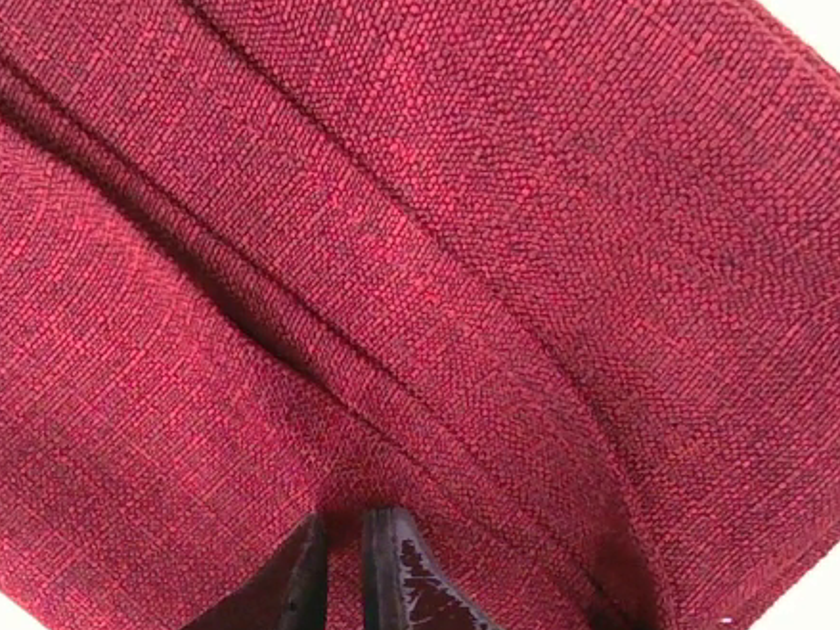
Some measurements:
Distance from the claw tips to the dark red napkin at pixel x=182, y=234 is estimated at 0.06 metres.
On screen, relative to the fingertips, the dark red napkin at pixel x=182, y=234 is higher.
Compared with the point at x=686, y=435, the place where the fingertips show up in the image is lower.
